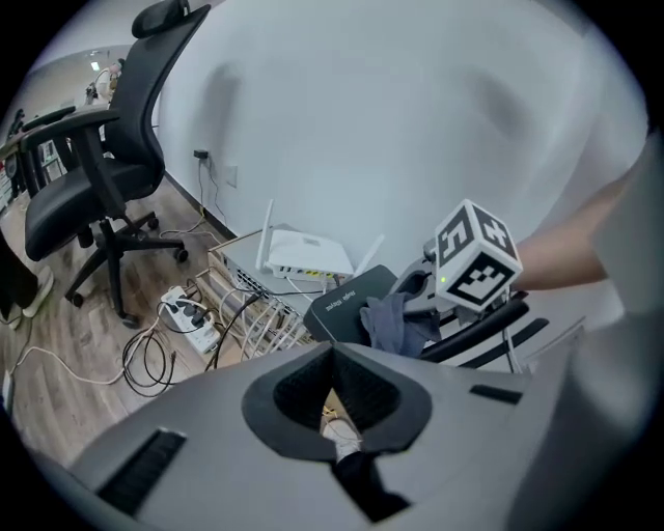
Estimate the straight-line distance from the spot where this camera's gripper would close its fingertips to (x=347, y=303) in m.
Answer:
0.135

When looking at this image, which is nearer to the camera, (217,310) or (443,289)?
(443,289)

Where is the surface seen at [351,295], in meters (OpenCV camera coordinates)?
(0.033, 0.051, 0.261)

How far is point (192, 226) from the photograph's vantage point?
2.441 feet

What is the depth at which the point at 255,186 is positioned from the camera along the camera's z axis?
51.5 cm

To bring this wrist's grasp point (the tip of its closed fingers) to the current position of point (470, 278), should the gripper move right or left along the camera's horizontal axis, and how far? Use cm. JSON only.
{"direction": "right", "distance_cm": 11.5}

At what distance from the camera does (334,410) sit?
335mm

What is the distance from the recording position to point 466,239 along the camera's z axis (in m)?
0.112

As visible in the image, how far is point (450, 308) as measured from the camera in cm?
14.1

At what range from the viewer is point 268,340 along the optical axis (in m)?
0.341

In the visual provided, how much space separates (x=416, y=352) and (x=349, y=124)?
480mm

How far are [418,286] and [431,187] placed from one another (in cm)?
23.1

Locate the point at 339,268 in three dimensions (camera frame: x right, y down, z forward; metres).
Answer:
(0.017, 0.007, 0.332)

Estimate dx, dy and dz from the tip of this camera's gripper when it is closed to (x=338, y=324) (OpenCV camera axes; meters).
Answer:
(0.002, 0.029, 0.100)

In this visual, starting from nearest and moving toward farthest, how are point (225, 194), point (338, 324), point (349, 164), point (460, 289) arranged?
point (460, 289), point (338, 324), point (349, 164), point (225, 194)

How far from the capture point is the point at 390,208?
1.184 ft

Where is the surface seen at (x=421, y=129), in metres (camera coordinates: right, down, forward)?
(0.189, -0.287, 0.241)

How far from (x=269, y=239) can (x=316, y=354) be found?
0.304m

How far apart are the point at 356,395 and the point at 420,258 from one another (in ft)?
0.707

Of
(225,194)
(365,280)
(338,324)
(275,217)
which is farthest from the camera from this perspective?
(225,194)

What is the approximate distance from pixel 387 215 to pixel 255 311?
390 mm

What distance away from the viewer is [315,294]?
29.3 centimetres

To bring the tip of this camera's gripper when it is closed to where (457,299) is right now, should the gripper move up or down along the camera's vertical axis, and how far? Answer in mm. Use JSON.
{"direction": "up", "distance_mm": 20}

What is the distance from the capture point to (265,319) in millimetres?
319

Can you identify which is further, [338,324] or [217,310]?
[217,310]

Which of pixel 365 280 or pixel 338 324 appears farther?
pixel 365 280

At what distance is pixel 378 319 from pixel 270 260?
202 millimetres
